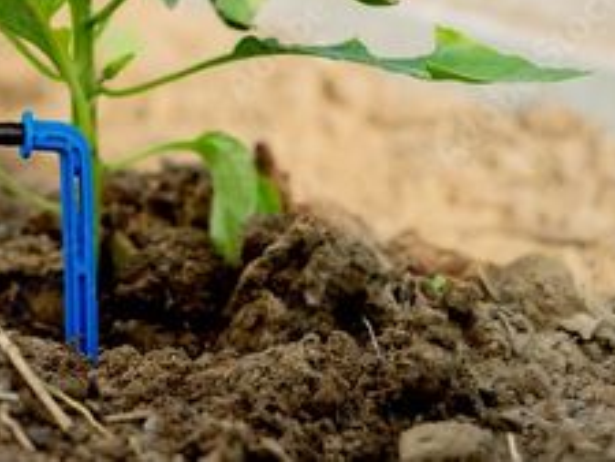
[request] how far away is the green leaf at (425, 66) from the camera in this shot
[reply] That's 24.5 inches.
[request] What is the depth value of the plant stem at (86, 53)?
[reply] Looks like 25.8 inches.
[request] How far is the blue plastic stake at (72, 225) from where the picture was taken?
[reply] Approximately 25.1 inches.
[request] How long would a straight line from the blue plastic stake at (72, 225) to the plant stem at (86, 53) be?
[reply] Approximately 1.7 inches.
